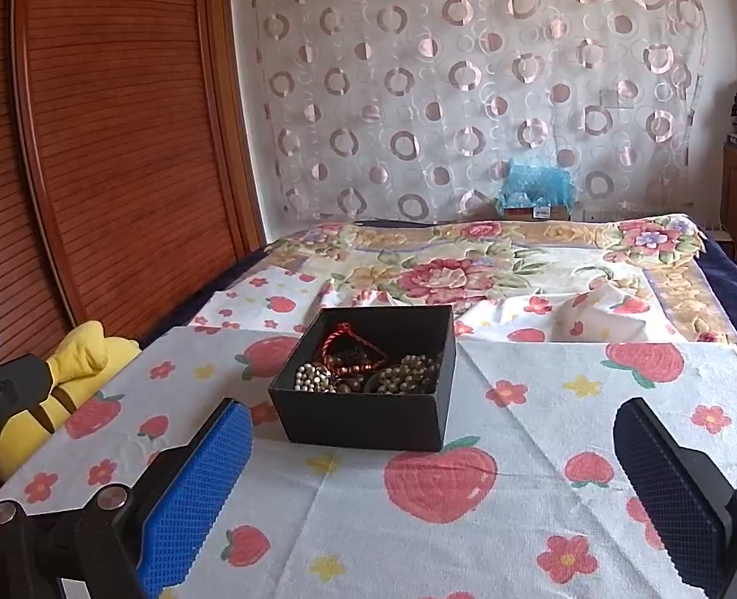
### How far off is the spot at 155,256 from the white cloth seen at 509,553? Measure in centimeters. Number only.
115.6

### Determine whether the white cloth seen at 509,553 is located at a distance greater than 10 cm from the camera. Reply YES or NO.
YES

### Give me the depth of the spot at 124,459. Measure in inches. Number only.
13.9

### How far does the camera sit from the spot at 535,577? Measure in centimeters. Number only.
20.7

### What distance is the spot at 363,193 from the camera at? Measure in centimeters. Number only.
227.9

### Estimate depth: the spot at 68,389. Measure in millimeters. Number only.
624

